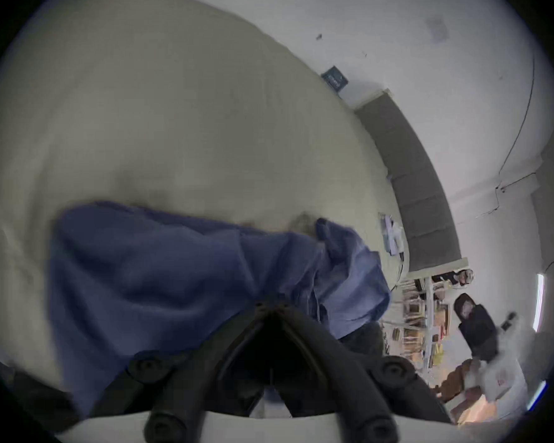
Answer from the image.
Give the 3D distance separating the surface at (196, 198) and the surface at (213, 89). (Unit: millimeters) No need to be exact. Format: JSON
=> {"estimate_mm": 168}
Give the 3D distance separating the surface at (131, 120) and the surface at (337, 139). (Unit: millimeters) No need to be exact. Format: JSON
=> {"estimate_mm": 494}
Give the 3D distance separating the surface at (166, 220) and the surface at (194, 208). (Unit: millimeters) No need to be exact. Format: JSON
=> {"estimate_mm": 26}
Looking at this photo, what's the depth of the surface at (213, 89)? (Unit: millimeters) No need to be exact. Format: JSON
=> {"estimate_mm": 188}
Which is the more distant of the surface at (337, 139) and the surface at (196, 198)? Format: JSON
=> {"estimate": "surface at (337, 139)"}
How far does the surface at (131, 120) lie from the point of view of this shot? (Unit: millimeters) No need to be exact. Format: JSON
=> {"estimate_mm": 108}
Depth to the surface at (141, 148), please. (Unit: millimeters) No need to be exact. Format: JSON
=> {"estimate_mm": 113}
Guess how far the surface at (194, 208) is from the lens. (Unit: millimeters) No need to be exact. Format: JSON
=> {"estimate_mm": 138}
